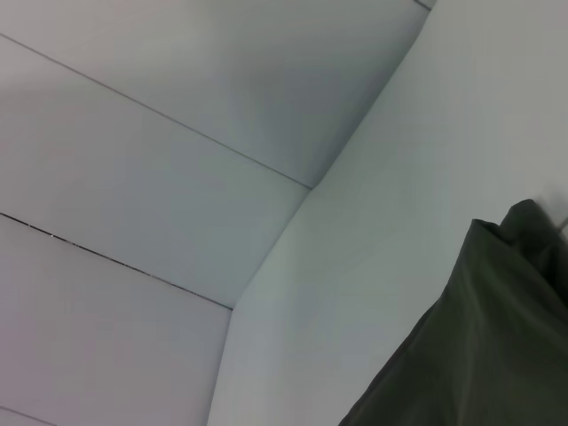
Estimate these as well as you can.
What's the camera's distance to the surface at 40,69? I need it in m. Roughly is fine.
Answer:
0.93 meters
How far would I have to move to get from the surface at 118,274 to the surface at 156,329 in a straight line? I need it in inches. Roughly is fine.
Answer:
6 inches
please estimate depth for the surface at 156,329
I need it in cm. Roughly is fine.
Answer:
116 centimeters
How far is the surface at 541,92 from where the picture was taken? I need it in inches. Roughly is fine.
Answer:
19 inches
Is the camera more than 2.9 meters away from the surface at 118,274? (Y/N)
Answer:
N
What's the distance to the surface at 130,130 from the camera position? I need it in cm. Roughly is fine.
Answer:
100 centimeters
